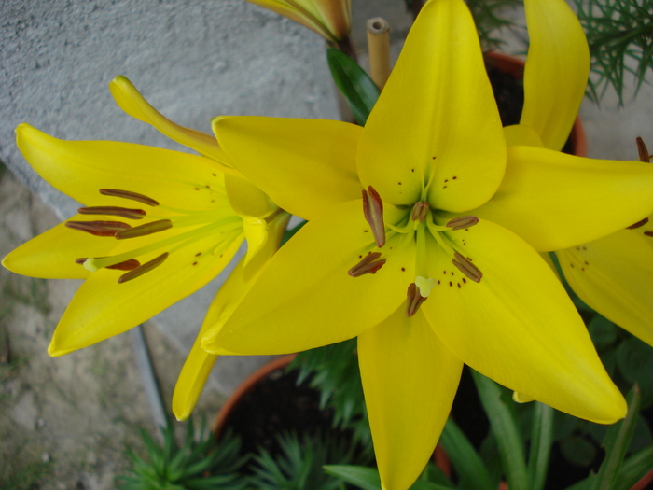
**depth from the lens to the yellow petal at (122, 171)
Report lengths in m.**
0.286 metres

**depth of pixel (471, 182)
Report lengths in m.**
0.262 metres

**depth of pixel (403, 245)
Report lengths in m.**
0.282 metres

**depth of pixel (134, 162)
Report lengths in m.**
0.286 metres

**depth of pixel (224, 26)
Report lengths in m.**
0.368 metres

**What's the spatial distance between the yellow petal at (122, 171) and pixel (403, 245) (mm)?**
114 millimetres

